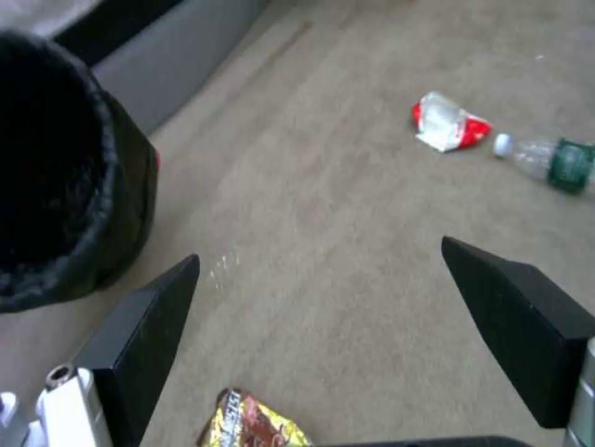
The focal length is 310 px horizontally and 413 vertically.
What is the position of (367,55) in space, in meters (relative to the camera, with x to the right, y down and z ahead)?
(0.208, -0.367, 0.909)

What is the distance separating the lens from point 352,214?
23.73 inches

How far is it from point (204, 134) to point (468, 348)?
28.62 inches

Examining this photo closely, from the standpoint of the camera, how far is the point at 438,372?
42.5 centimetres

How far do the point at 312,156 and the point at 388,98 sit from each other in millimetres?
239

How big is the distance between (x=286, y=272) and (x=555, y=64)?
29.30 inches

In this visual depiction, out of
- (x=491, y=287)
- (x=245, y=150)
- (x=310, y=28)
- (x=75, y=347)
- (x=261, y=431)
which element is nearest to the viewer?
(x=491, y=287)

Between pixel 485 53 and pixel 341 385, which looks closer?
pixel 341 385

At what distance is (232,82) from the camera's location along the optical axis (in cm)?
98.1

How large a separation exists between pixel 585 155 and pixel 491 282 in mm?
578

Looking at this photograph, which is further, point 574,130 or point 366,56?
point 366,56

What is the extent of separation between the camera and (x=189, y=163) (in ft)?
2.611

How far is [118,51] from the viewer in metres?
0.794

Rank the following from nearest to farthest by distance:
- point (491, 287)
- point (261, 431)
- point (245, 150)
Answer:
point (491, 287) → point (261, 431) → point (245, 150)

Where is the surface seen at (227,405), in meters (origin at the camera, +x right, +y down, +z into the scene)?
(-0.102, 0.204, 0.445)

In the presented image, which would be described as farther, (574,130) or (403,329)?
(574,130)

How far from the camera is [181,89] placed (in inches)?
37.20

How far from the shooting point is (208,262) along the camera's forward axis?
60.7 cm

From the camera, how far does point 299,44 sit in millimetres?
1032

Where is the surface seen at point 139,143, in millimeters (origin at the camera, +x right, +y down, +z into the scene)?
(-235, -86, 452)

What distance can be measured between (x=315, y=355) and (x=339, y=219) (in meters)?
0.213

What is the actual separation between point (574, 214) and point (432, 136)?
0.262 m

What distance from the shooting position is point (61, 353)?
56.0cm
